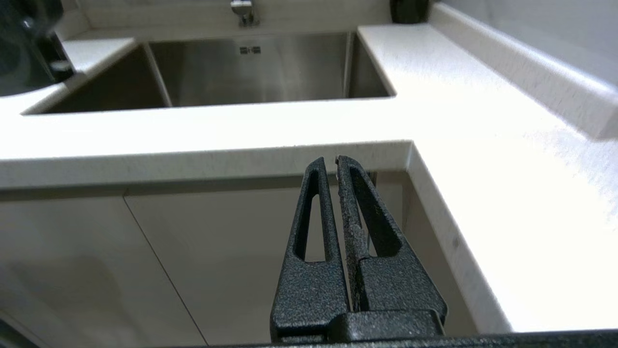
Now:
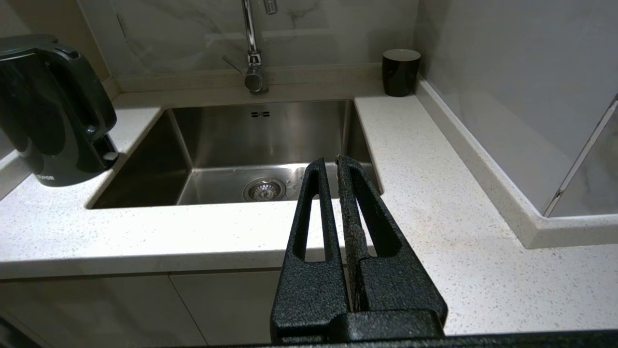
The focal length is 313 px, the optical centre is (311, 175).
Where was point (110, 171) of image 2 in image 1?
[61, 86]
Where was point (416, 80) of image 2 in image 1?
[430, 4]
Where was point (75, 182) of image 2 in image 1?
[14, 93]
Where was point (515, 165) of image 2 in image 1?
[572, 42]
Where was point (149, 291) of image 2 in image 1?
[98, 216]
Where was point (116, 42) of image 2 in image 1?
out of view
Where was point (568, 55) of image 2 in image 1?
out of view
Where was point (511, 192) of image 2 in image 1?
[568, 76]
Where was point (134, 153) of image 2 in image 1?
[97, 77]
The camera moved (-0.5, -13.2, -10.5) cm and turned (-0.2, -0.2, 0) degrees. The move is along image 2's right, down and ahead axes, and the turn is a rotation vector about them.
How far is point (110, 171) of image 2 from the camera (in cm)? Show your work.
Match in image 1: (61, 86)
Lens distortion: small
With the camera's turn undone = (61, 86) rotated by (0.2, 0.2, 0) degrees = (63, 85)
Parallax in y = 85 - 171 = -86 px
Pixels from centre = 85 - 175 = -90 px
Depth = (focal length · move down - pixels from centre · move ahead) / parallax = (313 · (-13.2) - (-90) · (-10.5)) / (-86) = (-4131.6 - 945) / (-86) = -5076.6 / (-86) = 59.0 cm
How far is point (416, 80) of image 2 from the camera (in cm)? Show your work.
Match in image 1: (430, 4)
Lens distortion: small
With the camera's turn undone = (430, 4) rotated by (0.2, 0.2, 0) degrees = (431, 2)
Parallax in y = 2 - 80 = -78 px
Pixels from centre = 2 - 175 = -173 px
Depth = (focal length · move down - pixels from centre · move ahead) / parallax = (313 · (-13.2) - (-173) · (-10.5)) / (-78) = (-4131.6 - 1816.5) / (-78) = -5948.1 / (-78) = 76.3 cm
